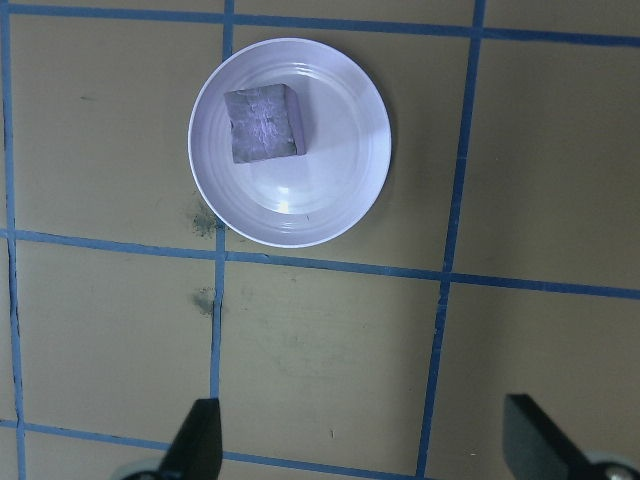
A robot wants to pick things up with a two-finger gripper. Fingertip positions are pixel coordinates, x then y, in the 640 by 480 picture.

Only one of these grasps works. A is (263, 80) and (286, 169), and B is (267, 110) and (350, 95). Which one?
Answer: A

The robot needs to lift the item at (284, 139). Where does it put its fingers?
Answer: [[228, 132], [309, 120]]

